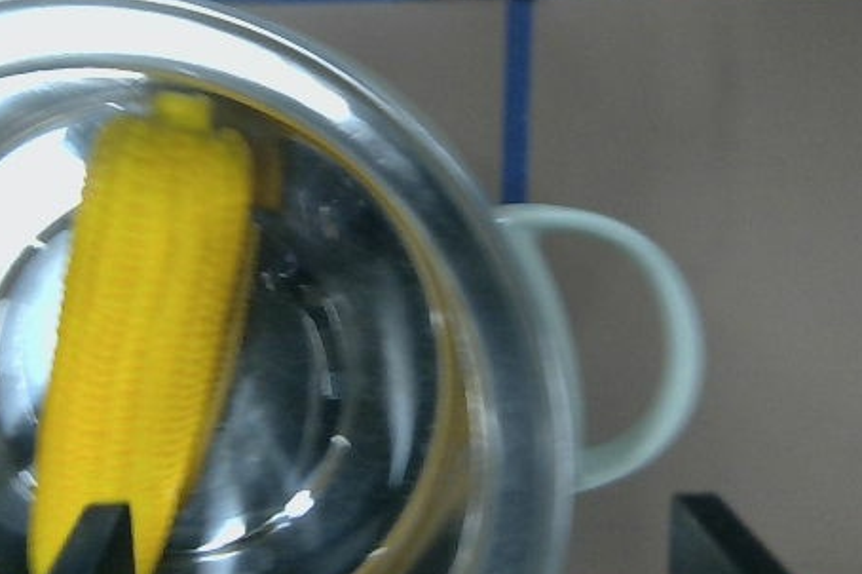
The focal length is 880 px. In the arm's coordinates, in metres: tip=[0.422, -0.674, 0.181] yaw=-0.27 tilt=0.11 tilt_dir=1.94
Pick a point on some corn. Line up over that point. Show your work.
Corn: pixel (156, 280)
Where the gripper would land: (397, 376)
Gap right in the picture: about -0.068 m
Gap up in the picture: about 0.035 m
Picture right, in the arm's axes = (cos(yaw), sin(yaw)) = (cos(-0.27), sin(-0.27)) = (0.964, -0.267)
Picture up, in the arm's axes = (-sin(yaw), cos(yaw)) = (0.267, 0.964)
Move = gap right * picture right + gap up * picture up = -0.068 * (0.964, -0.267) + 0.035 * (0.267, 0.964) = (-0.056, 0.052) m
Goal = tip + move = (0.422, -0.674) + (-0.056, 0.052) = (0.366, -0.622) m
Length of the move = sqrt((-0.056)^2 + 0.052^2) = 0.076 m
Already lined up (within 0.02 m)? 0.076 >= 0.02, so no
